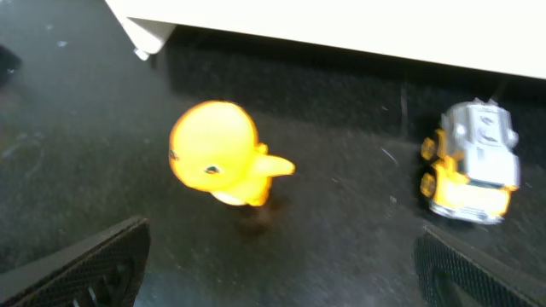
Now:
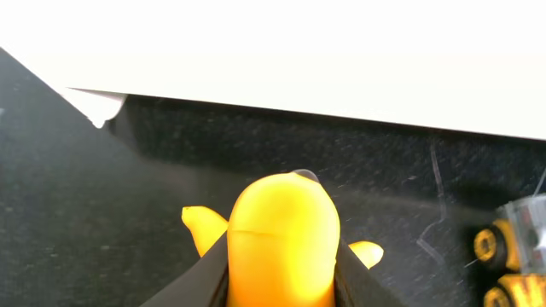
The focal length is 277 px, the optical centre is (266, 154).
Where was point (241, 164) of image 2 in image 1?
[255, 92]
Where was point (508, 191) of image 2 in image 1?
hidden
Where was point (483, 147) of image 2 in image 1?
[443, 91]
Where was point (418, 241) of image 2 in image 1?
[383, 149]
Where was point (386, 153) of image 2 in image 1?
[367, 91]
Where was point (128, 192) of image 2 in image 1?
[166, 107]
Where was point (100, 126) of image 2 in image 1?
[144, 59]
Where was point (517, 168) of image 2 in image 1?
hidden
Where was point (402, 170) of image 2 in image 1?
[378, 103]
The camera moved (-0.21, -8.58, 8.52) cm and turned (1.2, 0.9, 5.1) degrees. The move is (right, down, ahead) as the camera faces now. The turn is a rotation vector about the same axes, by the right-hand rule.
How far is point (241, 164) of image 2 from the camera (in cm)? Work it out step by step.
Same point in image 1: (255, 92)
Lens distortion: small
With the camera's turn undone = (255, 92) rotated by (-1.2, -0.9, -5.1) degrees = (246, 99)
Shift in y = 99 - 164 = -65 px
Pixels from centre = 99 - 154 = -55 px
Depth = (focal length * move down - pixels from centre * move ahead) / shift = (277 * (-8.58) - (-55) * 8.52) / (-65) = (-2376.66 - (-468.6)) / (-65) = -1908.06 / (-65) = 29.4 cm
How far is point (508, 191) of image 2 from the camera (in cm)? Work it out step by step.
Same point in image 1: hidden, so can't triangulate
Estimated depth ≈ 24.8 cm
